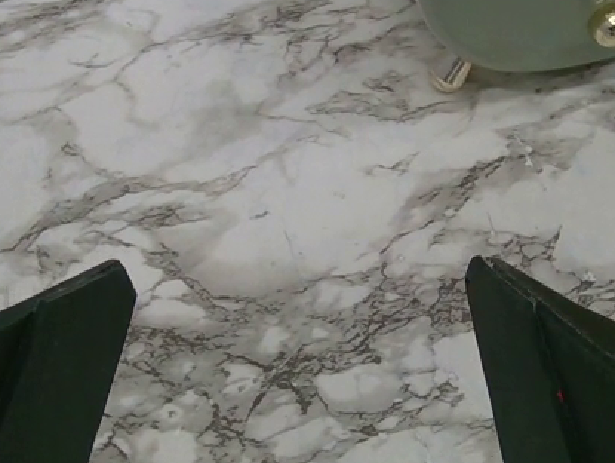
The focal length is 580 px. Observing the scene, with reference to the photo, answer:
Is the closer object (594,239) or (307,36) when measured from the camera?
(594,239)

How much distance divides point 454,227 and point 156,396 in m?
0.176

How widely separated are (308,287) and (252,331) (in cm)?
3.7

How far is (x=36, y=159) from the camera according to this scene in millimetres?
355

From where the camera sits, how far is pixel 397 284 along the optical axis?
0.304 m

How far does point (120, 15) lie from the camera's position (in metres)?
0.412

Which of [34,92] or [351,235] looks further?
[34,92]

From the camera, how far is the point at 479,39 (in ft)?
0.995

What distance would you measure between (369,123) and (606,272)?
0.157m

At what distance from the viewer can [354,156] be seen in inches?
13.49

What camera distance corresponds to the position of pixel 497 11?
0.944ft

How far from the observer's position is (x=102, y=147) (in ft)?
1.168

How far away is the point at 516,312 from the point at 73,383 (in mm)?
89

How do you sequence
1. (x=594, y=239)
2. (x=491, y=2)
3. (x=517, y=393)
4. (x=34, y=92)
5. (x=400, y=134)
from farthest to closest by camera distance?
(x=34, y=92), (x=400, y=134), (x=594, y=239), (x=491, y=2), (x=517, y=393)

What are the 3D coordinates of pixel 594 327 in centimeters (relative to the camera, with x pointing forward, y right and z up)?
(9.6, 4.8, -1.6)

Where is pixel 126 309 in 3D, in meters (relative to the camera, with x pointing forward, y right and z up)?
(0.147, -0.045, -0.019)

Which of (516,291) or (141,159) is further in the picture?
(141,159)

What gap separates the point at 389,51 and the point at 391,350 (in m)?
0.202

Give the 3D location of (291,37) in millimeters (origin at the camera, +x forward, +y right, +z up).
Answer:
(392, -11, 133)

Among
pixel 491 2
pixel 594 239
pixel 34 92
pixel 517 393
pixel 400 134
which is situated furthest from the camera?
pixel 34 92

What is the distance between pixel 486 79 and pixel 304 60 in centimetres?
12.0

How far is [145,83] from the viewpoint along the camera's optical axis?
0.379 meters

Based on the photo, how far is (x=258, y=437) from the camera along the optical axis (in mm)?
273
